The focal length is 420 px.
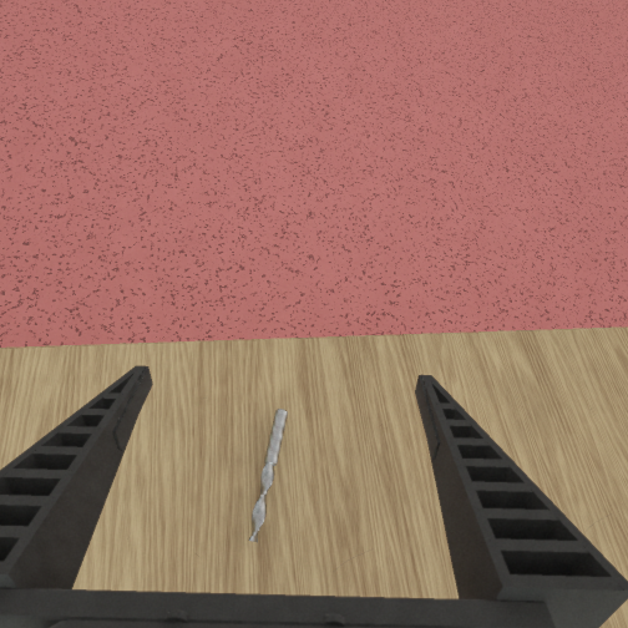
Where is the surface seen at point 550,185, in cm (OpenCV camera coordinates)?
(80.7, -44.1, 143.7)

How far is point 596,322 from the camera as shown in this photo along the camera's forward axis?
1183 mm

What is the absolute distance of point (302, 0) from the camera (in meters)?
1.721

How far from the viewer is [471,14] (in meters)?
1.924

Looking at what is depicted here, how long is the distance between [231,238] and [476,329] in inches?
26.86

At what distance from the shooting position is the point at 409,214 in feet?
4.112

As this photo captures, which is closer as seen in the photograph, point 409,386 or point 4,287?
point 409,386

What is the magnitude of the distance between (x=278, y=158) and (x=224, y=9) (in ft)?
2.590

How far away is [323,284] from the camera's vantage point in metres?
1.082

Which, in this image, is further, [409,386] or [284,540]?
[409,386]

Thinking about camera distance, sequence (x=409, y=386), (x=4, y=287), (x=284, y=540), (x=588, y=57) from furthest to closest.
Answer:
(x=588, y=57)
(x=4, y=287)
(x=409, y=386)
(x=284, y=540)

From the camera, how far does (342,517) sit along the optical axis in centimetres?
23.9

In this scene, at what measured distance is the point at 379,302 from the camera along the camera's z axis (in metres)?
1.087

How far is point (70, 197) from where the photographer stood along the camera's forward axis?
1.073 meters

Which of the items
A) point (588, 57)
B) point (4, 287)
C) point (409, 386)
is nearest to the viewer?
point (409, 386)

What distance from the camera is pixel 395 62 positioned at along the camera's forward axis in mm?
1625

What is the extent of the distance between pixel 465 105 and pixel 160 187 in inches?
45.58

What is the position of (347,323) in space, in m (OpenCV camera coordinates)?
(0.082, 0.023, 1.040)

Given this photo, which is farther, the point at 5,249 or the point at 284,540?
the point at 5,249

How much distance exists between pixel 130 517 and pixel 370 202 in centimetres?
114.8

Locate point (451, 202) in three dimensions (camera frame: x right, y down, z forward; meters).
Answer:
(0.429, -0.347, 1.311)

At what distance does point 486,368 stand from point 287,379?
0.144 metres

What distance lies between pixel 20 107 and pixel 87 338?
76.3cm
